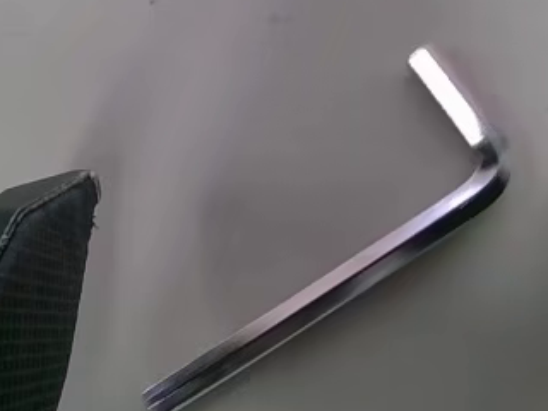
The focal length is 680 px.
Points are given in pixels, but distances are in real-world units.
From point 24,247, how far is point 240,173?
0.148ft

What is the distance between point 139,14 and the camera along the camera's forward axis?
0.122 meters

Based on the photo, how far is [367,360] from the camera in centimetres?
10.2

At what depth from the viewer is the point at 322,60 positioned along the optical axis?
11.3cm

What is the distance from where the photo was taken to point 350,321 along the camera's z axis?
103mm

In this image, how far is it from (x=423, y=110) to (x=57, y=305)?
6.3 cm

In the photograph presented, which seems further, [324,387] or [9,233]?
[324,387]

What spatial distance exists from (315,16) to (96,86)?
0.135 feet

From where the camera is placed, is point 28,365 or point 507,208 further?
point 507,208

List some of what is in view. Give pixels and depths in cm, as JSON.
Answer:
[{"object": "loose hex key", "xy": [348, 276], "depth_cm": 10.5}]

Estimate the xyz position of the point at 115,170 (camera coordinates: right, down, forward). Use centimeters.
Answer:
(-2.7, -0.6, 11.6)

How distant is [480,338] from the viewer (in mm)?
100

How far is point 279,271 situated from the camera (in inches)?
4.22

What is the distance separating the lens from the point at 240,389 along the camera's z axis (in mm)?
104

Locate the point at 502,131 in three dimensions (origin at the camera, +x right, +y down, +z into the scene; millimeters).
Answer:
(35, -12, 106)

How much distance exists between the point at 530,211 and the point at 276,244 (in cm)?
3.8

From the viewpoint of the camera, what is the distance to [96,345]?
0.109m
